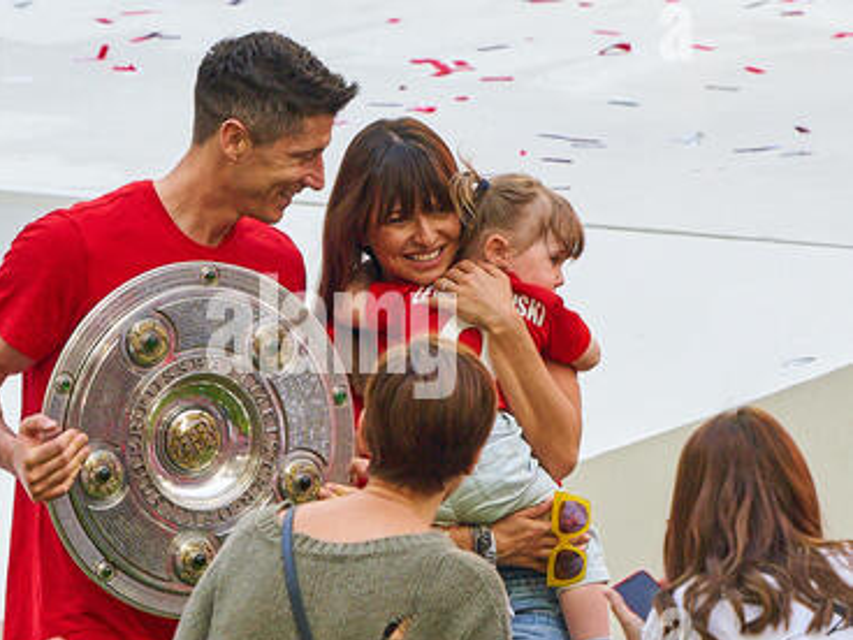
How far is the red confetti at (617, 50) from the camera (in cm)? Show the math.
Endpoints: (597, 52), (632, 50)
True size ≈ 10.6 cm
Size in the image = √((632 − 597)² + (52 − 50)²) = 35 px
Focal length ≈ 4220 px
Distance = focal length × true size / size in the image = 4220 × 10.6 / 35 = 1278.1 cm
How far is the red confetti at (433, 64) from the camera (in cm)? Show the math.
Endpoints: (410, 61), (453, 72)
True size ≈ 13.4 cm
Size in the image = √((453 − 410)² + (72 − 61)²) = 44 px
Distance = focal length × true size / size in the image = 4220 × 13.4 / 44 = 1285.2 cm
